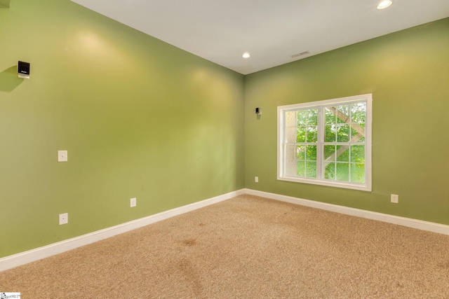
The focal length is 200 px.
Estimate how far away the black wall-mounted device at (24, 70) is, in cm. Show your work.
Edges: (23, 61), (23, 78)
True size ≈ 16.6 cm
Apparent size = 78 - 61 = 17 px
Depth = focal length × true size / apparent size = 200 × 16.6 / 17 = 195.3 cm
